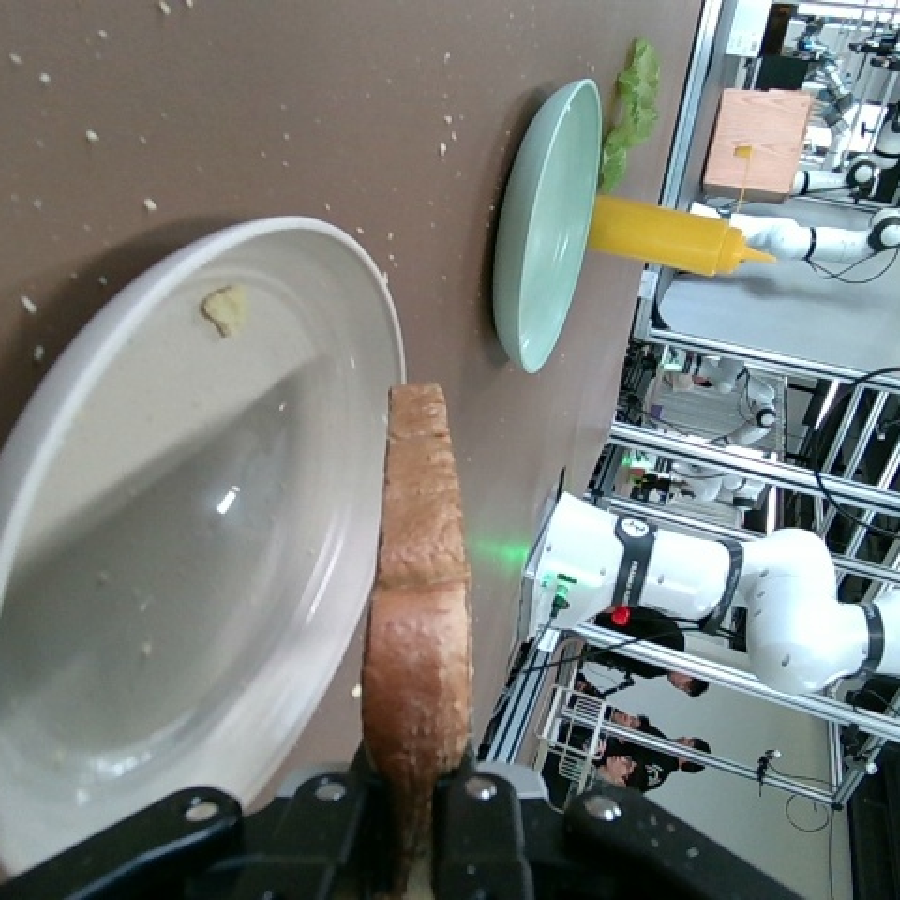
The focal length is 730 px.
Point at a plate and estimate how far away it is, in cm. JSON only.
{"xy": [542, 299], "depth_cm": 56.7}
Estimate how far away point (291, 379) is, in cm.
24.9
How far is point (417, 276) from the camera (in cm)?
35.1
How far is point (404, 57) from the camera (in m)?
0.28
